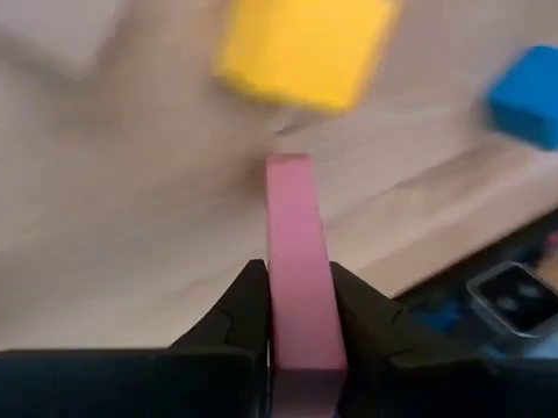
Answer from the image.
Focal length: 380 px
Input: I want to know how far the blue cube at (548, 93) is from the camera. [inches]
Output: 6.4
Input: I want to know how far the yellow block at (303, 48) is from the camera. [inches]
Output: 3.5
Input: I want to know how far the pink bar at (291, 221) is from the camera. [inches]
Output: 4.1
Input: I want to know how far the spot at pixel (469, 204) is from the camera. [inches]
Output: 9.5
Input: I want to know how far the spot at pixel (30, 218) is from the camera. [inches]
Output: 4.3
